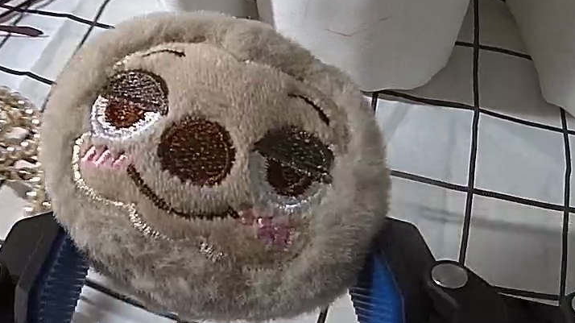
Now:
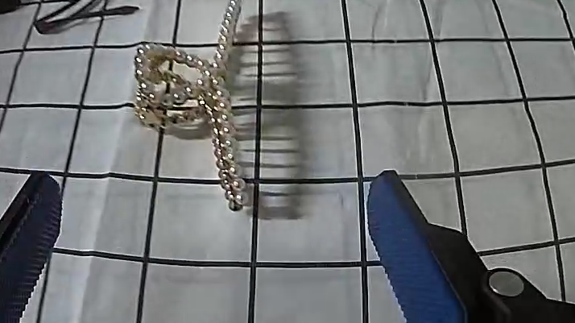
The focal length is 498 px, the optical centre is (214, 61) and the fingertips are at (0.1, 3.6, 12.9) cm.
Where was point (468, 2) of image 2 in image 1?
[437, 123]
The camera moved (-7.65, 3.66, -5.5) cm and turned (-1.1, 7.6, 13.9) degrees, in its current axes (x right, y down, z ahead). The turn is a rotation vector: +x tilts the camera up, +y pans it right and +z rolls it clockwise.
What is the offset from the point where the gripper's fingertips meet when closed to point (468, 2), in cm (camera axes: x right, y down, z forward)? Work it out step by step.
In image 1: (437, 123)
Lens distortion: too large to triangulate
Depth by eye: about 26.2 cm
Right of the camera: about 14.8 cm
Down from the camera: about -3.5 cm
Offset = (right, down, depth) - fingertips = (14.8, -3.5, 26.2) - (0.1, 3.6, 12.9) = (14.7, -7.1, 13.3) cm
If I closed now, would that point be between the fingertips? no
